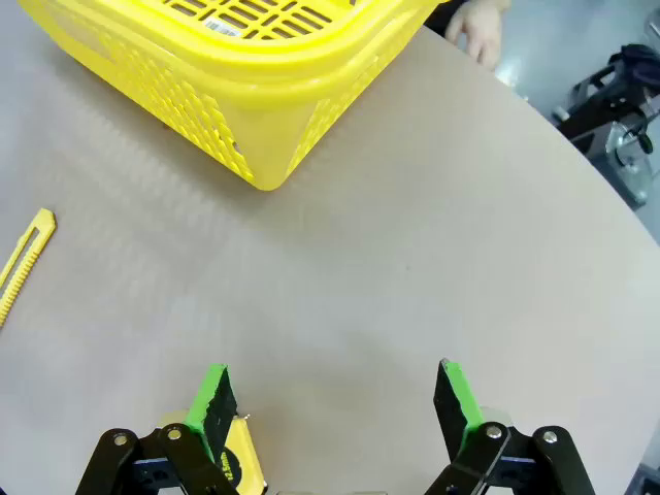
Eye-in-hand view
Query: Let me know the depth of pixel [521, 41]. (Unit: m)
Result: approximately 1.561 m
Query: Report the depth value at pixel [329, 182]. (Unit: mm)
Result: approximately 273 mm
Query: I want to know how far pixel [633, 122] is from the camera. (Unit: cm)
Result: approximately 109.4 cm
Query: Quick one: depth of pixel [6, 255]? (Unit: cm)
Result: approximately 22.7 cm
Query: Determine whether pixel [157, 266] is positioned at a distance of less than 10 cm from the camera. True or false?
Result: false
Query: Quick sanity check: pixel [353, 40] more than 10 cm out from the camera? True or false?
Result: false
